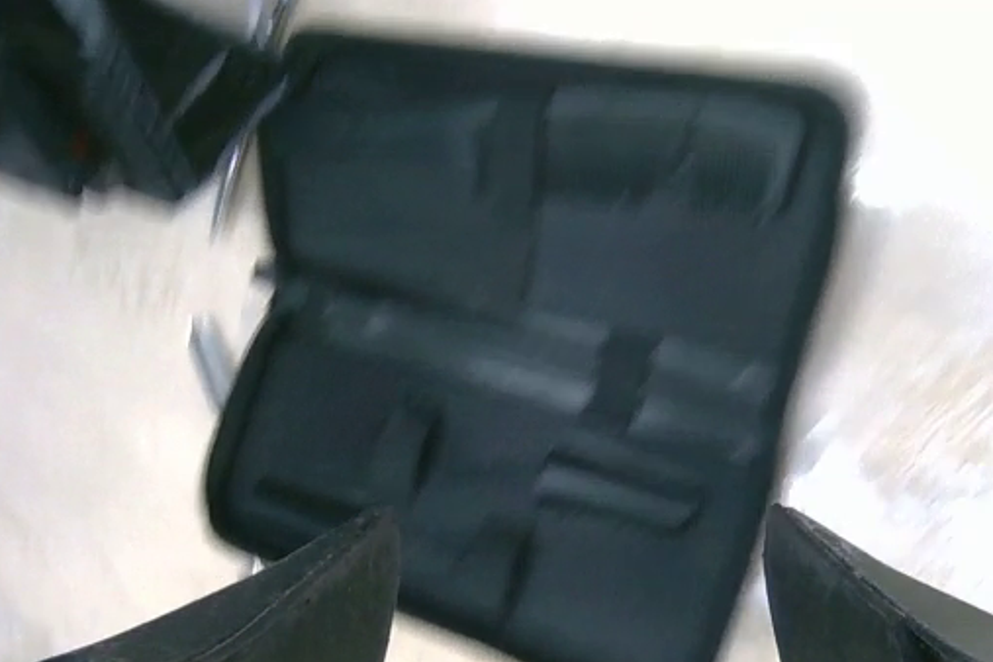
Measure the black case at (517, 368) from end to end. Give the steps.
Actual size ≈ 20.9 cm
Edges: (475, 639), (567, 59)
Apparent size = √((567 - 475)² + (639 - 59)²) = 587 px
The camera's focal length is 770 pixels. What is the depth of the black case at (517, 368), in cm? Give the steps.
Distance from the camera = focal length × actual size / apparent size = 770 × 20.9 / 587 = 27.4 cm
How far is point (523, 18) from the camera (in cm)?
26.3
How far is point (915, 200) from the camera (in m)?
0.23
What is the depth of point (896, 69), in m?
0.23
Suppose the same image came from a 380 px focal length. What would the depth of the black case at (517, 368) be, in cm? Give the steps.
Distance from the camera = focal length × actual size / apparent size = 380 × 20.9 / 587 = 13.5 cm
